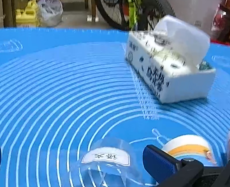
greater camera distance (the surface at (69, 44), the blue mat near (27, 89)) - The surface at (69, 44)
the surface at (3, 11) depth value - 106.2 centimetres
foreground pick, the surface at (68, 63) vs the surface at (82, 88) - The surface at (82, 88)
